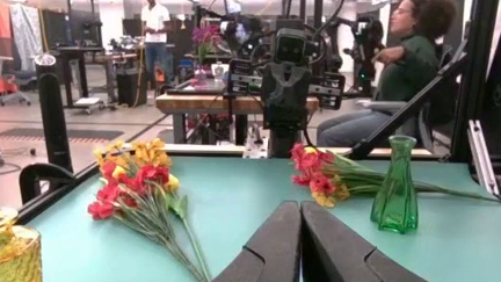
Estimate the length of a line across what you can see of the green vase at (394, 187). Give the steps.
Actual size: about 13.2 cm
Edge pixels: (394, 136), (394, 231)
Size in the image = 231 - 136 = 95 px
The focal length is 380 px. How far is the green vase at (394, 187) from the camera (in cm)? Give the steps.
Distance from the camera = focal length * actual size / size in the image = 380 * 13.2 / 95 = 52.8 cm
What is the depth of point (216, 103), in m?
1.721
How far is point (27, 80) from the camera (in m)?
4.894
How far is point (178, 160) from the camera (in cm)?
80.6
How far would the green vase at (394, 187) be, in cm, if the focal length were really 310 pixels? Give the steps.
Distance from the camera = focal length * actual size / size in the image = 310 * 13.2 / 95 = 43.1 cm
